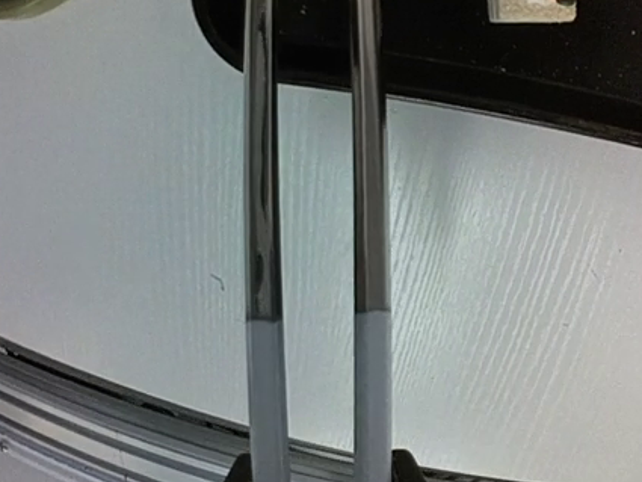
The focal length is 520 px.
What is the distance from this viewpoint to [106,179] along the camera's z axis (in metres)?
0.25

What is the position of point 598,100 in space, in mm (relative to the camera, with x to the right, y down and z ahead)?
(111, -55, 182)

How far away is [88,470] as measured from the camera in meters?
0.34

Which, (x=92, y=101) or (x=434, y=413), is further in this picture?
(x=434, y=413)

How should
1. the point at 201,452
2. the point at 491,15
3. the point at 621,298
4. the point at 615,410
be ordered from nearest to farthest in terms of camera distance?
the point at 491,15
the point at 621,298
the point at 615,410
the point at 201,452

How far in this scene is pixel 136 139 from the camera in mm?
238

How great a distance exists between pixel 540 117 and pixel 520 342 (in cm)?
11.5

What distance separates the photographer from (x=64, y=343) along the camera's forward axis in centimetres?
30.8

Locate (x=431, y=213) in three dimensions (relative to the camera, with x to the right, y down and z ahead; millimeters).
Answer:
(48, -12, 222)

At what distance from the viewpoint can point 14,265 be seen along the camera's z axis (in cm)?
29.2

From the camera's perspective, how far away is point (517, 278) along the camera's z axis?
0.23 meters

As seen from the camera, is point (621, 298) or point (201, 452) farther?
point (201, 452)

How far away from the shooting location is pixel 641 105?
182 millimetres

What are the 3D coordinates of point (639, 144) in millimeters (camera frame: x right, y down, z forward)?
(121, -35, 169)

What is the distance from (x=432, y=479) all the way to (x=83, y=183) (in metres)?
0.26

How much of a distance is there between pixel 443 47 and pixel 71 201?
205 millimetres

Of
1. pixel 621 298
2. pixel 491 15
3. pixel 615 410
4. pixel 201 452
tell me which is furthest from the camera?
pixel 201 452

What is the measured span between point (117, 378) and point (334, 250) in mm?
176

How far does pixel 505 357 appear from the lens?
0.794 ft

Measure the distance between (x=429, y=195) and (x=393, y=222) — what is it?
20mm

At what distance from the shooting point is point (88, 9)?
21.7cm

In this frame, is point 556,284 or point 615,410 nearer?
point 556,284

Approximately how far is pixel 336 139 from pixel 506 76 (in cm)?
7.6
